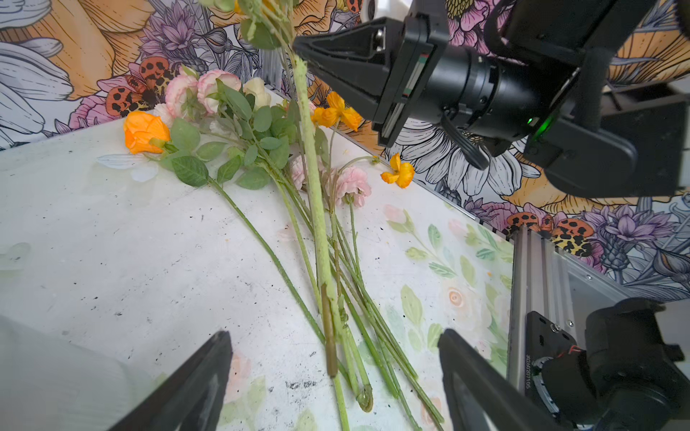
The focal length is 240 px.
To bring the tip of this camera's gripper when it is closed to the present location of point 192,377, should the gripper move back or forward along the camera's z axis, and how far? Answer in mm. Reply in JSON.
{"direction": "back", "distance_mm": 24}

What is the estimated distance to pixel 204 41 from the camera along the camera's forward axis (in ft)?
1.67

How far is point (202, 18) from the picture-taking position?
482 mm

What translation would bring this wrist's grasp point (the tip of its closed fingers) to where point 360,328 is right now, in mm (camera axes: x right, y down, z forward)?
(28, 88, 204)

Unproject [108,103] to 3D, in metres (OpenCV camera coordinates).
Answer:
(-0.404, -0.173, 0.427)

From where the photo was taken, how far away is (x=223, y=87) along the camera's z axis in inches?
15.41

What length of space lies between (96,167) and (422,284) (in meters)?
0.51

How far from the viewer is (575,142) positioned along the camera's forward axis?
0.552 ft

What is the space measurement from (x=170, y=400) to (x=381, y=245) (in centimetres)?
35.2

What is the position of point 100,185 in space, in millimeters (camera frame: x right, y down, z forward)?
(-329, -29, 335)

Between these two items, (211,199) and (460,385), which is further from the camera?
(211,199)

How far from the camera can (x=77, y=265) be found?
26.7 centimetres

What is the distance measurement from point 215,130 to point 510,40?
0.42 meters

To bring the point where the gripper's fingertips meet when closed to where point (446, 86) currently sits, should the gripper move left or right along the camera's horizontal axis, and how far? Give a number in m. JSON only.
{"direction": "right", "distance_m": 0.083}

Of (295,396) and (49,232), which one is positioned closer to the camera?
(295,396)

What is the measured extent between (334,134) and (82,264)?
466mm

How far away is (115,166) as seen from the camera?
0.36 m

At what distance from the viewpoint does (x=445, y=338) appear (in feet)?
0.30

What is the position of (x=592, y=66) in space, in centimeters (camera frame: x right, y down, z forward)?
(16.7, -8.6, 15.8)

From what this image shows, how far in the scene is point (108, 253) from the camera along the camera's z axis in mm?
284

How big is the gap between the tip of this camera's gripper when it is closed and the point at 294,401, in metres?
0.20

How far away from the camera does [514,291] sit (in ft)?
1.33

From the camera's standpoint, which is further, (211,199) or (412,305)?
(211,199)

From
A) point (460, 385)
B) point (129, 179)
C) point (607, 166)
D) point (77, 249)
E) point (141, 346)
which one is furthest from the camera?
point (129, 179)

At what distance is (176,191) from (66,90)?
0.23 m

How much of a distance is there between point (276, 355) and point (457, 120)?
27.9cm

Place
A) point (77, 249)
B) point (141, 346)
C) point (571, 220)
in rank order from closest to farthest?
point (141, 346), point (77, 249), point (571, 220)
